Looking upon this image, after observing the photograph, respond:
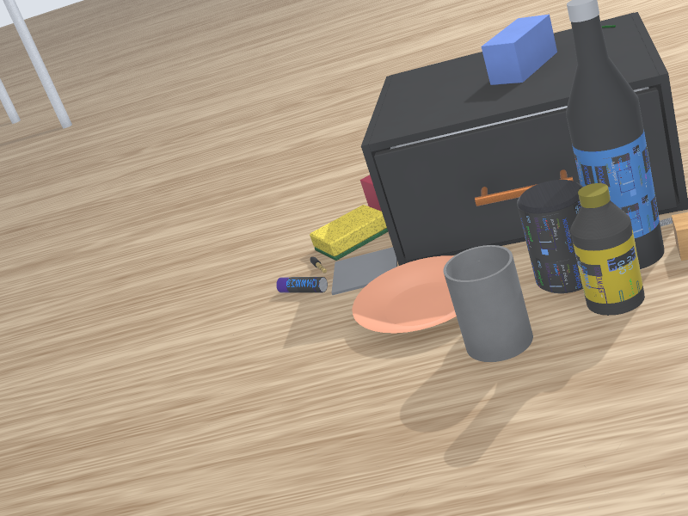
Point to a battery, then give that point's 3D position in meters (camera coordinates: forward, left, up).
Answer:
(302, 285), at (1.205, 0.055, -0.036)

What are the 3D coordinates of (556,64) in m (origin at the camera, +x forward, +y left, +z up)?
(1.175, -0.275, 0.249)

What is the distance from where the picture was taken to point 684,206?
1.102m

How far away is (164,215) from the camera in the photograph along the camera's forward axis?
166.1 cm

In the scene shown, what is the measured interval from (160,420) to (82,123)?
5.502ft

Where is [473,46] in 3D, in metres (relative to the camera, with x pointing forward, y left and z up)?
(2.016, -0.287, 0.468)

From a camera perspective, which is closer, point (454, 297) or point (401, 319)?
point (454, 297)

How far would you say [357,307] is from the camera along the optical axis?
1.101m

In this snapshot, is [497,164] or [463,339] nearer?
[463,339]

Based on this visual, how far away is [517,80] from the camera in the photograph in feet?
3.796

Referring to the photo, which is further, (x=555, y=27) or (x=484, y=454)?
(x=555, y=27)

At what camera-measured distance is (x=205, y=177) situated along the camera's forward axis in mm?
1781

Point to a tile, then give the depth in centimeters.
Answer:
(361, 270), 121.7 centimeters

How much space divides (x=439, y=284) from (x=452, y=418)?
264 mm

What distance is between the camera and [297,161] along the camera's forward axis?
1.699 metres

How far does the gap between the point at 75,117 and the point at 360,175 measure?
1394 mm

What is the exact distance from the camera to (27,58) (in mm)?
4054

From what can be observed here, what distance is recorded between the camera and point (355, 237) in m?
1.281

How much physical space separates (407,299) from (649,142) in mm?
338
